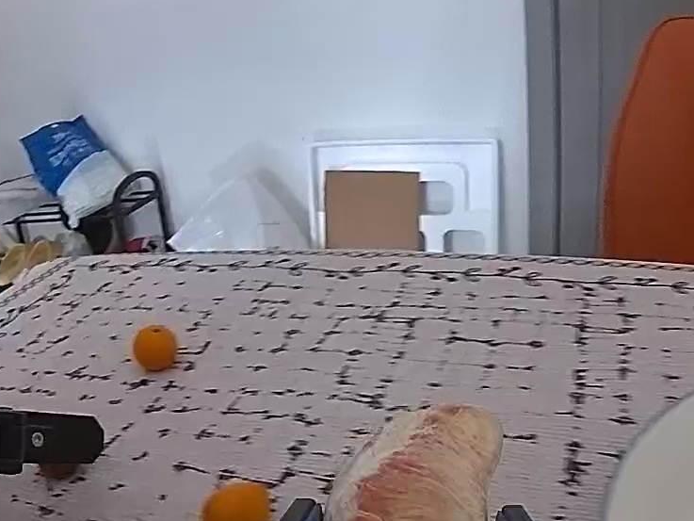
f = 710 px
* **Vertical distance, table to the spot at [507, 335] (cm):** 0.0
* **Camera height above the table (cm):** 17.4
